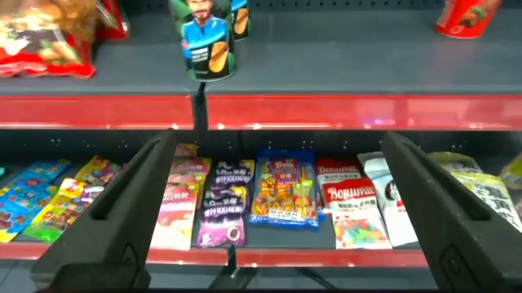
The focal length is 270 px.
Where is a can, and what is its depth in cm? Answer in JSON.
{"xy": [201, 15], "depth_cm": 28.2}
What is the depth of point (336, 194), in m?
0.651
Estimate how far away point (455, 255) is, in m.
0.080
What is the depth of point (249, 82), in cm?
32.4
